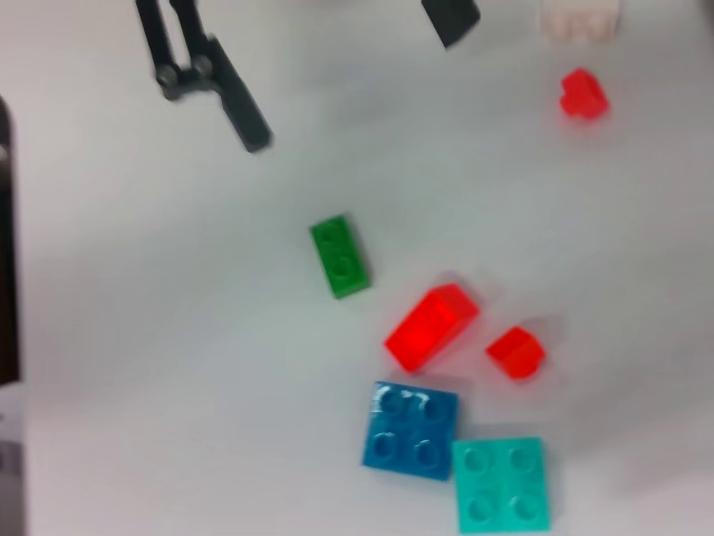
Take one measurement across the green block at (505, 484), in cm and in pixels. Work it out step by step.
Real size: about 3.0 cm
Edge pixels: (457, 488), (546, 482)
Apparent size = sqrt((546 - 457)^2 + (488 - 482)^2) = 89 px
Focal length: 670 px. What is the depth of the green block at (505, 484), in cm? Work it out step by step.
Distance from the camera = focal length * real size / apparent size = 670 * 3.0 / 89 = 22.6 cm
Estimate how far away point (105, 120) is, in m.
0.326
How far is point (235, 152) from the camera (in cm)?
30.7
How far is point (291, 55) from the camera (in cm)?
31.8
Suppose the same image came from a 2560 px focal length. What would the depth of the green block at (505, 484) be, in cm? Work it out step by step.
Distance from the camera = focal length * real size / apparent size = 2560 * 3.0 / 89 = 86.3 cm
